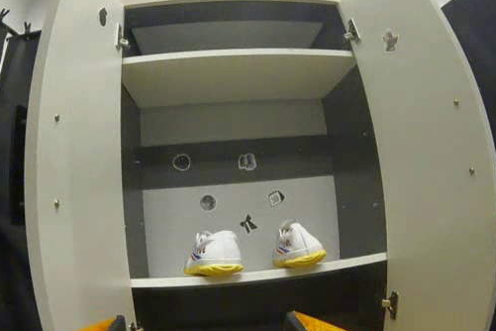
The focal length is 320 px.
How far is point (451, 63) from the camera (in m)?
0.297
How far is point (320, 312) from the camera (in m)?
0.773
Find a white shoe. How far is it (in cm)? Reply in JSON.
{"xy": [213, 260], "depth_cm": 47.5}
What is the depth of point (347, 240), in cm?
69.9
